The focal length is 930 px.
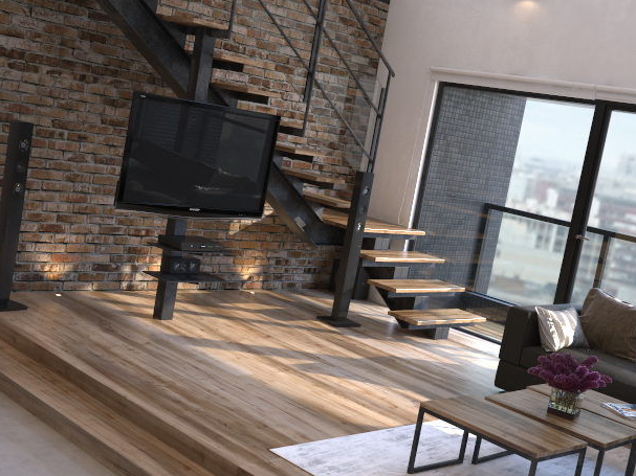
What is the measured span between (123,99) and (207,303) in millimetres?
1659

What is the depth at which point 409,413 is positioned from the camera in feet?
17.2

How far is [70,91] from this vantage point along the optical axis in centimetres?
648

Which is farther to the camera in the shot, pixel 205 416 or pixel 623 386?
pixel 623 386

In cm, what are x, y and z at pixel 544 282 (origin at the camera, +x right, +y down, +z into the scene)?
(178, 35, 726)

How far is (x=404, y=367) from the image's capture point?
6263 mm

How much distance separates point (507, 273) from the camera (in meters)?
7.51

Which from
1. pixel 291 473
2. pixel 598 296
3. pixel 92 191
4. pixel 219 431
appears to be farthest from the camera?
pixel 92 191

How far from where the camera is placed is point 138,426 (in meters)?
4.62

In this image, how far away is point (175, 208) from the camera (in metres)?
6.13

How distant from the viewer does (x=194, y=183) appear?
619cm

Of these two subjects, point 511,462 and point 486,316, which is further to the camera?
point 486,316

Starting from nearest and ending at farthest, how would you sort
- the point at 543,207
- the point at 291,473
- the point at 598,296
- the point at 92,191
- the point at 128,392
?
the point at 291,473
the point at 128,392
the point at 598,296
the point at 92,191
the point at 543,207

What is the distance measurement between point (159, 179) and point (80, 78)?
1094 millimetres

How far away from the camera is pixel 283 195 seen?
7.41 m

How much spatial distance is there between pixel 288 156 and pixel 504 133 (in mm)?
1811

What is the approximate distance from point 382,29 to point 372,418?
4.47 meters

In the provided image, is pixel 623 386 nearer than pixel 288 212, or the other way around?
pixel 623 386

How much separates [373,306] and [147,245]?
2.16m

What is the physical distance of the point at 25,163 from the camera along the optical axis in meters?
5.94

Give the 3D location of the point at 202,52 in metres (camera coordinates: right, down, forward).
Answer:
(-0.76, -1.23, 6.19)

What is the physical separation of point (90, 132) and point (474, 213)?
318 cm

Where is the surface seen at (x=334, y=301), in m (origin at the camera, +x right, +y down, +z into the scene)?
(0.13, 0.50, 7.26)
